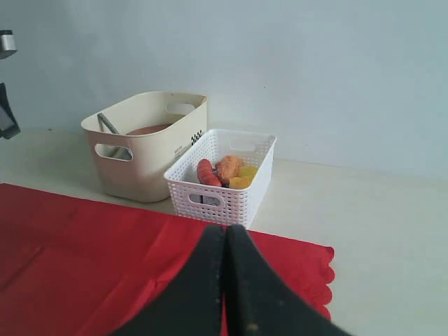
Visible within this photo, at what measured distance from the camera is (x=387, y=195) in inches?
25.05

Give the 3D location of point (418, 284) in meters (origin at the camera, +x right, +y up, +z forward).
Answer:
(0.256, -0.170, 0.454)

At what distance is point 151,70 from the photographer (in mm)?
806

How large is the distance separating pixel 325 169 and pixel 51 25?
73.3cm

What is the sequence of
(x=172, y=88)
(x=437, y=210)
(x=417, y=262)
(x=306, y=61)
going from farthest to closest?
(x=172, y=88), (x=306, y=61), (x=437, y=210), (x=417, y=262)

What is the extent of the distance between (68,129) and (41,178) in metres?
0.285

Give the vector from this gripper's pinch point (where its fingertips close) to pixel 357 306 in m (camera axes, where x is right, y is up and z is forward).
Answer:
(0.165, -0.154, 0.307)

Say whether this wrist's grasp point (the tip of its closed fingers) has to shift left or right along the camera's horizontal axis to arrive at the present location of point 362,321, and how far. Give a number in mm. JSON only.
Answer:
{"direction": "right", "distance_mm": 163}

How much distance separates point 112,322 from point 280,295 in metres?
0.409

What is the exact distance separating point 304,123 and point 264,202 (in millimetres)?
200

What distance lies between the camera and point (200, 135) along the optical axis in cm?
72.3

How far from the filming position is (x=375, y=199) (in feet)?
2.056

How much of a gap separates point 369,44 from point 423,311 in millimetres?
423

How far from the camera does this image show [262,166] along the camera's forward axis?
0.583 metres

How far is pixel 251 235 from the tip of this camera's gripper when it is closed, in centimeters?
40.8

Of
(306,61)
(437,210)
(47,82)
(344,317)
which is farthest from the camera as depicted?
(47,82)

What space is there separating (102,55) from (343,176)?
0.623 metres

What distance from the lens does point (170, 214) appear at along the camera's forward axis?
22.92 inches

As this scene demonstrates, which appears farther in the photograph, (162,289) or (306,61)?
(306,61)

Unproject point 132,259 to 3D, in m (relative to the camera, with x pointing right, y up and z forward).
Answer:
(-0.132, -0.154, 0.509)

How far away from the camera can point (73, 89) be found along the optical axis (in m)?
0.930

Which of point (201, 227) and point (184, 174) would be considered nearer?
point (201, 227)

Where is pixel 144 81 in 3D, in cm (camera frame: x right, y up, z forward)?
(-18.7, 17.4, 82.9)

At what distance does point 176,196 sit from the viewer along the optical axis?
1.842ft

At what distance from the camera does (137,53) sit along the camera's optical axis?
2.614 feet

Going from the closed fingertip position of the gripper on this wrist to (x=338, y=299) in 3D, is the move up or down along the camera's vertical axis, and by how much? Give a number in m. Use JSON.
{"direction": "down", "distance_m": 0.149}
